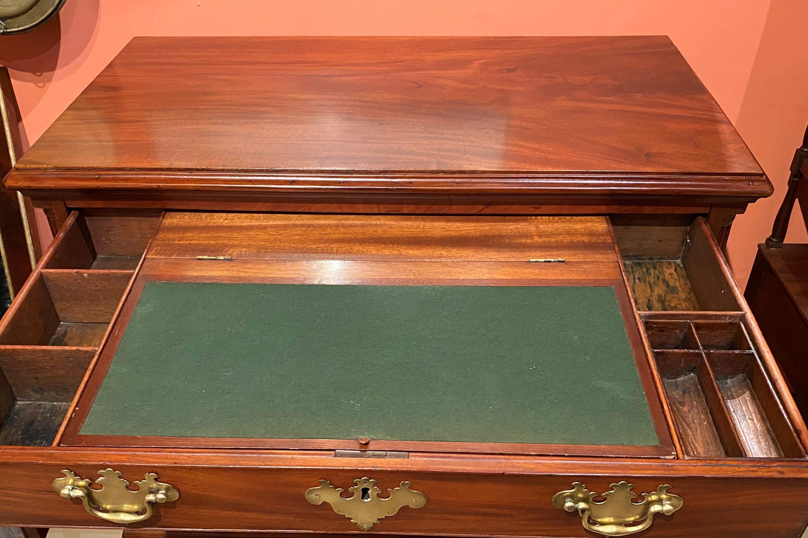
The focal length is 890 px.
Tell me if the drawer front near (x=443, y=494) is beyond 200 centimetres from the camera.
No
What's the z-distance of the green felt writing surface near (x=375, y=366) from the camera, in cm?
87.7 centimetres
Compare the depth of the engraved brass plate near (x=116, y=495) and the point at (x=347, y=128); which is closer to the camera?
The engraved brass plate near (x=116, y=495)
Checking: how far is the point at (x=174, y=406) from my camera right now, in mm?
843 millimetres
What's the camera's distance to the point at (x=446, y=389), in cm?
85.1 centimetres
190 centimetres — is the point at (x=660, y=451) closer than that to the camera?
Yes
